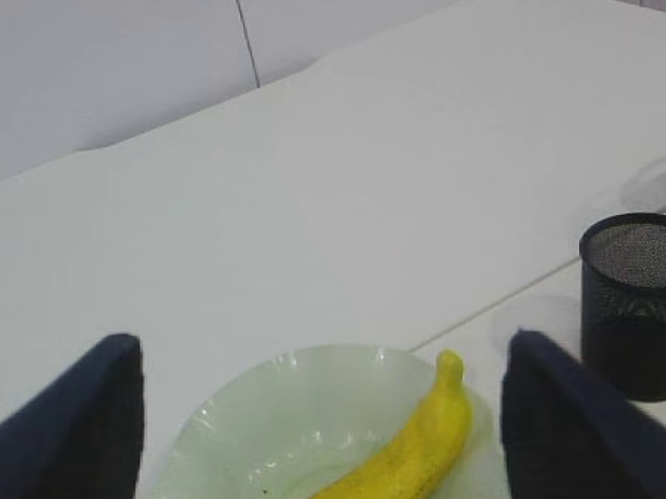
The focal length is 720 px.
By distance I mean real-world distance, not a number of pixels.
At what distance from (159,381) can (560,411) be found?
1.798 ft

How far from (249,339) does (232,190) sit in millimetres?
246

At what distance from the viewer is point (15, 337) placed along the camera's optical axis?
2.246 ft

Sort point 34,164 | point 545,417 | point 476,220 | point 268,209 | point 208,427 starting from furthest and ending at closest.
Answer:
1. point 34,164
2. point 268,209
3. point 476,220
4. point 208,427
5. point 545,417

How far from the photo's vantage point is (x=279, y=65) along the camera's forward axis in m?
1.069

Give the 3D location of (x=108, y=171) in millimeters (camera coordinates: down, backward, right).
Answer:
(-100, -913, -287)

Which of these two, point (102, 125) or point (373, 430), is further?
point (102, 125)

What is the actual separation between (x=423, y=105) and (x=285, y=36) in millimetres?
263

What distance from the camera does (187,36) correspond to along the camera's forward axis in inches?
38.30

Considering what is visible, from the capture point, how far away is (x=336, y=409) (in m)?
0.527

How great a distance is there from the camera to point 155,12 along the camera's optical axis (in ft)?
3.066

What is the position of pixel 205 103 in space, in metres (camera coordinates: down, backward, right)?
(-0.213, -1.039, -0.186)

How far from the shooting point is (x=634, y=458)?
83 millimetres

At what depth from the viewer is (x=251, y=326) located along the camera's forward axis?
0.647 metres

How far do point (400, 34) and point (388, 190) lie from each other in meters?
0.435

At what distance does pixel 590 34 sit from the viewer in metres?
1.006

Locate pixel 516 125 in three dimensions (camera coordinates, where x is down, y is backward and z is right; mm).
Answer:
(-145, -847, 214)

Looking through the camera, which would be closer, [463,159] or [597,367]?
[597,367]

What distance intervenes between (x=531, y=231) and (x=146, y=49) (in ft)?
1.867

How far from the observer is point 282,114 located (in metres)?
0.961

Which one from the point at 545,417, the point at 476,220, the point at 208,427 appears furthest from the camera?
the point at 476,220

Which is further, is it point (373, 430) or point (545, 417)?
point (373, 430)

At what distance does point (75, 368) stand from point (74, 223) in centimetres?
77.2
